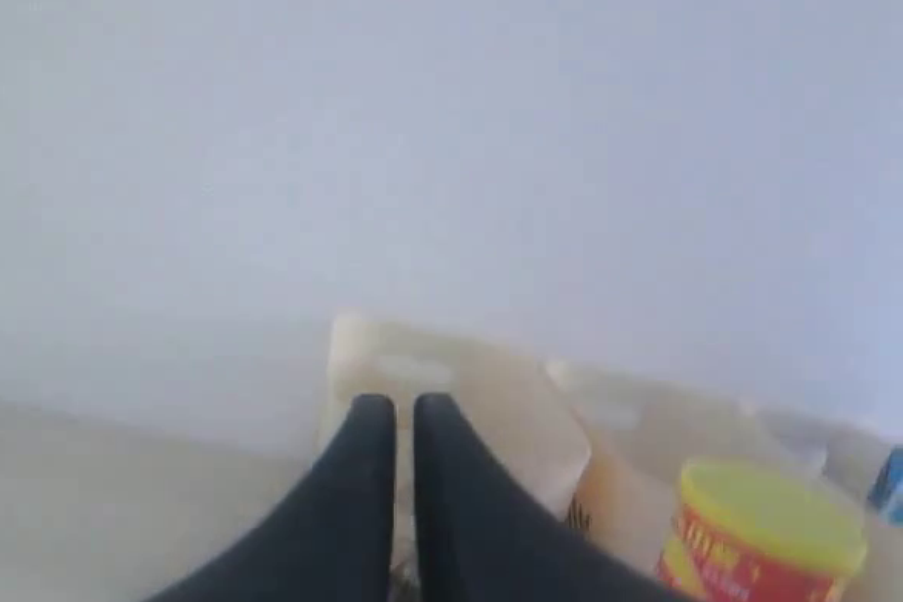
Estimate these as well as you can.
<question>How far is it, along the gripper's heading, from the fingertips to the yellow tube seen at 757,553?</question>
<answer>About 0.126 metres, forward only.</answer>
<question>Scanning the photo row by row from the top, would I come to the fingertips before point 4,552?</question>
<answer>Yes.</answer>
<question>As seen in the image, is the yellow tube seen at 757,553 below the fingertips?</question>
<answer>Yes.</answer>
